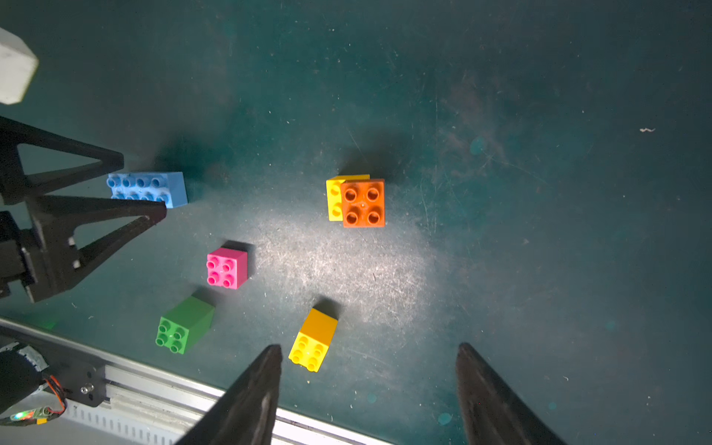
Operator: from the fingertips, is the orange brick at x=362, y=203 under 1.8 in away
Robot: no
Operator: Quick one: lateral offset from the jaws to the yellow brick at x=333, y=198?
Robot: left by 2.3 cm
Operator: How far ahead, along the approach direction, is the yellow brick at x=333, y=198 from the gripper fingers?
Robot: 12.9 cm
